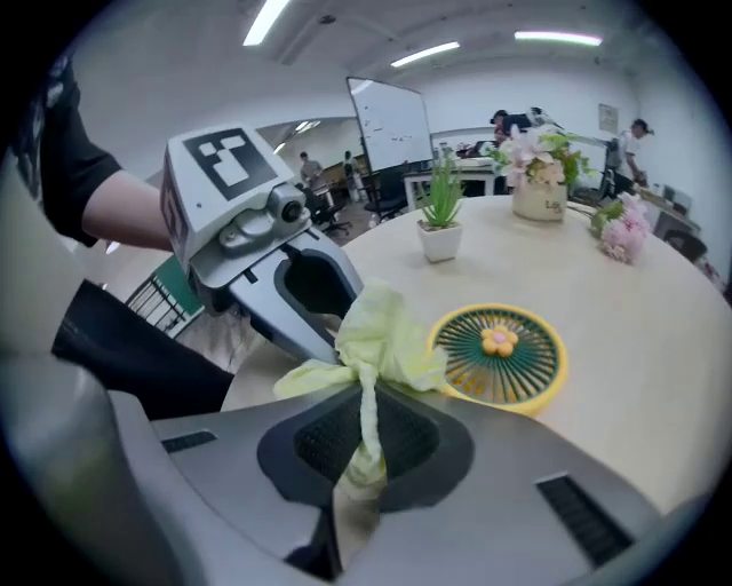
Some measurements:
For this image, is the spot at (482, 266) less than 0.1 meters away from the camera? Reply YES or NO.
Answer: NO
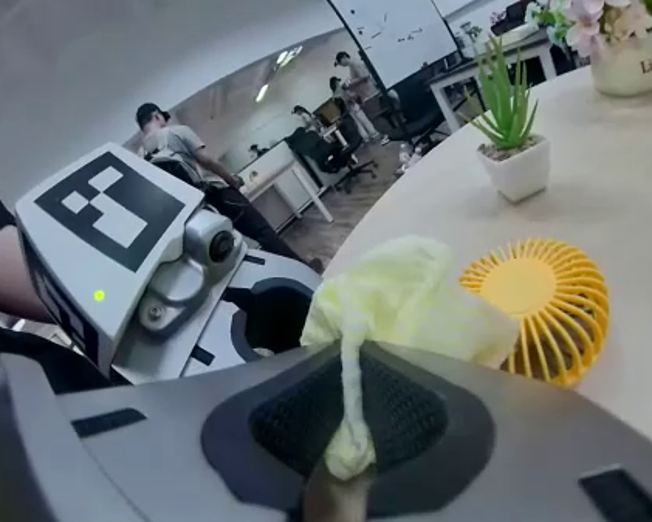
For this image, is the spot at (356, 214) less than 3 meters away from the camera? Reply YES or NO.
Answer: YES
